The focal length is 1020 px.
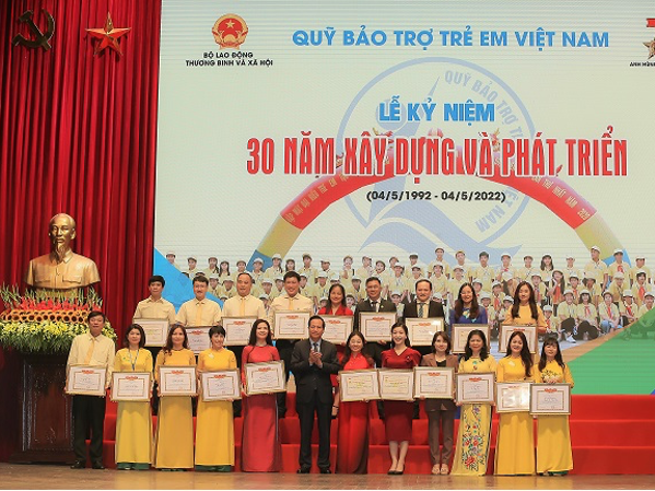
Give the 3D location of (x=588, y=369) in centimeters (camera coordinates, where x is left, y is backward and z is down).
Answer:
(-275, -1072, 130)

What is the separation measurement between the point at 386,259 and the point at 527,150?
194 centimetres

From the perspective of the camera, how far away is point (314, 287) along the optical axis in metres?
10.9

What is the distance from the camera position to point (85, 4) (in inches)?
450

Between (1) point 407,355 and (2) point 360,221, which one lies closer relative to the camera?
(1) point 407,355

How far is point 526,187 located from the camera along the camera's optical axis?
36.1ft

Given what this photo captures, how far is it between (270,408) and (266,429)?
0.19m

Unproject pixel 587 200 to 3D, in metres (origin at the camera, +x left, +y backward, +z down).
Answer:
(-2.80, -10.95, -0.48)

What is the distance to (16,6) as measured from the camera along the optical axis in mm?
11471

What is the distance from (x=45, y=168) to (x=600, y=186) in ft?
19.9

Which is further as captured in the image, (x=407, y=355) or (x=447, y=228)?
(x=447, y=228)

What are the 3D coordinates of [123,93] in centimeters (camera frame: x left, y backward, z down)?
(225, -1129, -167)

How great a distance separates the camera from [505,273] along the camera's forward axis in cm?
1085

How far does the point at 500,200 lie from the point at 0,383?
566 cm

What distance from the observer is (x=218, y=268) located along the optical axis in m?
11.0

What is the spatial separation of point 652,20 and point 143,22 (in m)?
5.61

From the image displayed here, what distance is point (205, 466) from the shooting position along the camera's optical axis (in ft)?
29.6

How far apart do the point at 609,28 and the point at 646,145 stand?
1.35 meters

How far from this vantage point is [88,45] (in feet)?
37.4

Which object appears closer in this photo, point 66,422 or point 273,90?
point 66,422

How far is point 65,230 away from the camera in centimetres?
1058
